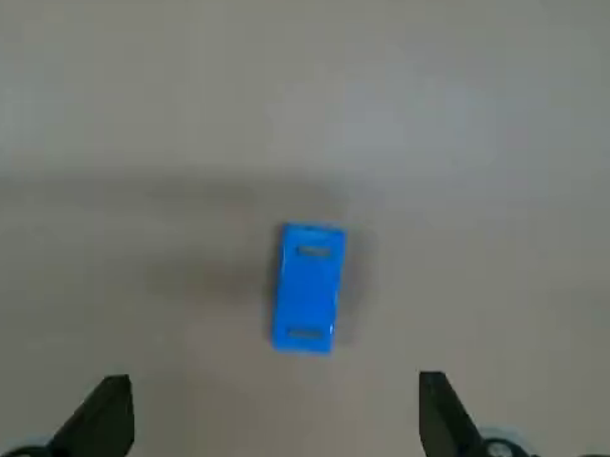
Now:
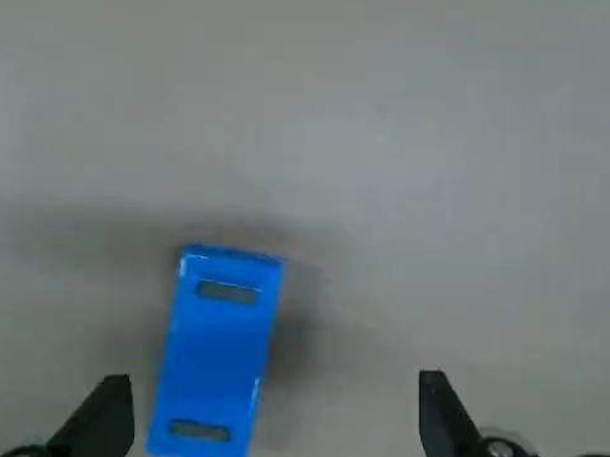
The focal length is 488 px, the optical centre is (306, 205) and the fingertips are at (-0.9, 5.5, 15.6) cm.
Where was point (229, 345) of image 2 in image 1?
[317, 284]
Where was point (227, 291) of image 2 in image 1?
[314, 251]
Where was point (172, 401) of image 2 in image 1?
[285, 315]
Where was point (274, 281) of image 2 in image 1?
[342, 245]
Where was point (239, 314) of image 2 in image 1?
[321, 266]
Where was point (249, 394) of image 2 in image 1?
[330, 314]
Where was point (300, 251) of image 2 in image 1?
[356, 216]
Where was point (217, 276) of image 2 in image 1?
[308, 244]
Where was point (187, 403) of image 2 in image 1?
[294, 317]
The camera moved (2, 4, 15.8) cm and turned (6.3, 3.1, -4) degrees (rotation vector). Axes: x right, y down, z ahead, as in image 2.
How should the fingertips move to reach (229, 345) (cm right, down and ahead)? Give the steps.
Same point in image 1: (317, 284)
Lens distortion: small
Without the rotation = (317, 284) rotated by (-6.3, -3.1, 4) degrees = (283, 340)
Shift in x = 283 - 229 = 54 px
Pixels from centre = 283 - 306 = -23 px
Depth = (focal length * move right - pixels from centre * move ahead) / shift = (488 * 2 - (-23) * 15.8) / 54 = (976 - (-363.4)) / 54 = 1339.4 / 54 = 24.8 cm
Right of the camera = (x - centre x) * depth / focal length = (229 - 306) * 24.8 / 488 = -3.9 cm
Down from the camera = (y - centre y) * depth / focal length = (345 - 205) * 24.8 / 488 = 7.1 cm
Offset = (right, down, depth) - fingertips = (-3.9, 7.1, 24.8) - (-0.9, 5.5, 15.6) = (-3.0, 1.6, 9.2) cm
Between the fingers? no
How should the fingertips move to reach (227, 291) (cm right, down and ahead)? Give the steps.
Same point in image 1: (314, 251)
Lens distortion: small
Without the rotation = (314, 251) rotated by (-6.3, -3.1, 4) degrees = (282, 305)
Shift in x = 282 - 227 = 55 px
Pixels from centre = 282 - 306 = -24 px
Depth = (focal length * move right - pixels from centre * move ahead) / shift = (488 * 2 - (-24) * 15.8) / 55 = (976 - (-379.2)) / 55 = 1355.2 / 55 = 24.6 cm
Right of the camera = (x - centre x) * depth / focal length = (227 - 306) * 24.6 / 488 = -4.0 cm
Down from the camera = (y - centre y) * depth / focal length = (291 - 205) * 24.6 / 488 = 4.3 cm
Offset = (right, down, depth) - fingertips = (-4.0, 4.3, 24.6) - (-0.9, 5.5, 15.6) = (-3.1, -1.2, 9.0) cm
Between the fingers? no
